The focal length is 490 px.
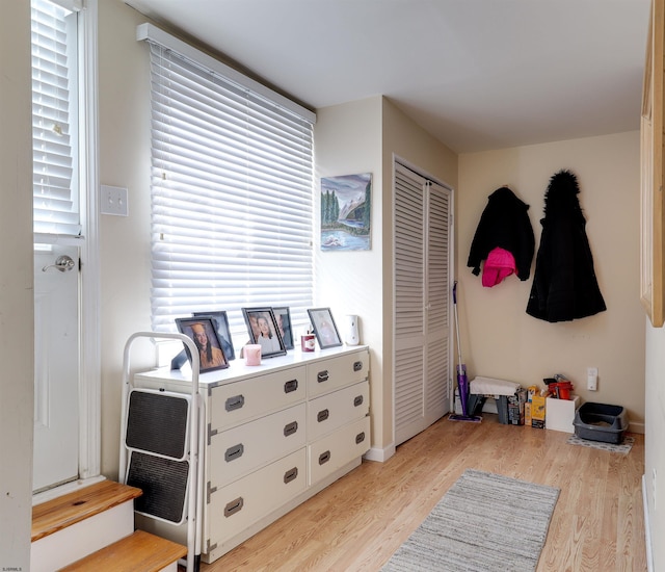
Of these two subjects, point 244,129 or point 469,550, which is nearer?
point 469,550

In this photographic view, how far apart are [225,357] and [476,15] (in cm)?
203

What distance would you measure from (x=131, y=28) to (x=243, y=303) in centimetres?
149

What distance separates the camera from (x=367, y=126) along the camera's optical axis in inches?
130

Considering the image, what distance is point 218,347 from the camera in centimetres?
240

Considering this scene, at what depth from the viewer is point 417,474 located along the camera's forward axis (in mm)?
3078

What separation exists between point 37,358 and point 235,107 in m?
1.71

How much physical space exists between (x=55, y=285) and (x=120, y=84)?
0.94 m

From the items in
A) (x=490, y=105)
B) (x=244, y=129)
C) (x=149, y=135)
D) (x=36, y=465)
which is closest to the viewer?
(x=36, y=465)

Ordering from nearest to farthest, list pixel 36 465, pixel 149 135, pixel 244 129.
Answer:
pixel 36 465 → pixel 149 135 → pixel 244 129

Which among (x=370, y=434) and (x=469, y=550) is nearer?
(x=469, y=550)

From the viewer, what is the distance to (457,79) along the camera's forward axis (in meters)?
3.00

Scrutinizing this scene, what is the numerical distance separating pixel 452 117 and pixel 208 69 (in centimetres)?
189

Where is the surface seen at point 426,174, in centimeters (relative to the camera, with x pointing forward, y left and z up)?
(399, -76, 91)

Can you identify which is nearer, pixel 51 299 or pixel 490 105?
pixel 51 299

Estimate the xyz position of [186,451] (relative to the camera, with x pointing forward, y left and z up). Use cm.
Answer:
(201, 60, -68)

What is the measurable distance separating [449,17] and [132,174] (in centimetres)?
165

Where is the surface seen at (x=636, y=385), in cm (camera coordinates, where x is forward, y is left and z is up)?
(405, -250, -82)

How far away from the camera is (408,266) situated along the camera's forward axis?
373 cm

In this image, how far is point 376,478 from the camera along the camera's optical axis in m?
3.01

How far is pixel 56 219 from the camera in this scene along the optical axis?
1.99 m

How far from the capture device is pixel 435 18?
91.2 inches

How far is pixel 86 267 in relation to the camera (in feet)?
6.79
